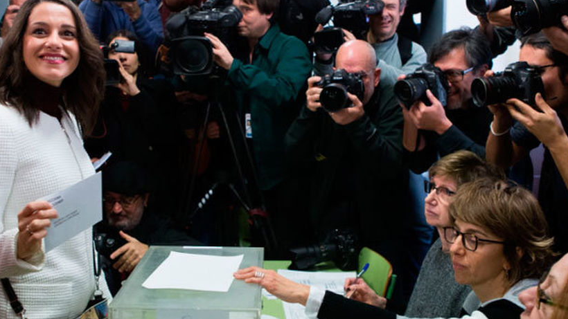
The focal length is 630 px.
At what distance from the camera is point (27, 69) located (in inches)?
61.5

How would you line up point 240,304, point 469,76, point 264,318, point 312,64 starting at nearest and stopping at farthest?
1. point 240,304
2. point 264,318
3. point 469,76
4. point 312,64

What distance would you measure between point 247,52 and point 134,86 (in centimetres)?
55

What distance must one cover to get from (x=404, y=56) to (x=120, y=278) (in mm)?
1619

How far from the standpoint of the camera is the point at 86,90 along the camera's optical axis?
1.70 m

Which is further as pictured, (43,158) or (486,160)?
(486,160)

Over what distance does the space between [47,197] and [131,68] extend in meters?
1.25

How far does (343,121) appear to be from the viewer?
2210 millimetres

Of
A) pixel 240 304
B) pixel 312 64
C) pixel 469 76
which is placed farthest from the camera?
pixel 312 64

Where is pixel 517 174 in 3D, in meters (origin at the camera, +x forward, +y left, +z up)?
(2.00, -0.73, -0.05)

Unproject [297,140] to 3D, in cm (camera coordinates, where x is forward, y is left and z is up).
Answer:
(245, -5, 8)

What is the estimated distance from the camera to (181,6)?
10.1ft

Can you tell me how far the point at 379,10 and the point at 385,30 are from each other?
13 centimetres

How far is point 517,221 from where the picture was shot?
55.5 inches

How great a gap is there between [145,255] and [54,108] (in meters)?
0.46

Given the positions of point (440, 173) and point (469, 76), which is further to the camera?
point (469, 76)

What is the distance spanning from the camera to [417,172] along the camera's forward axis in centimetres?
225

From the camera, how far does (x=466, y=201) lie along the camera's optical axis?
1462 mm

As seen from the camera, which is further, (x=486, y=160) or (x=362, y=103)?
(x=362, y=103)

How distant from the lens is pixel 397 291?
6.51 ft

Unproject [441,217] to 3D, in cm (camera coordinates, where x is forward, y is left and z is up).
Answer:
(171, -42, -16)

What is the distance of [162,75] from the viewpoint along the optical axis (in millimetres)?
2869

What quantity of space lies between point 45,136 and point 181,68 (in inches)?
38.2
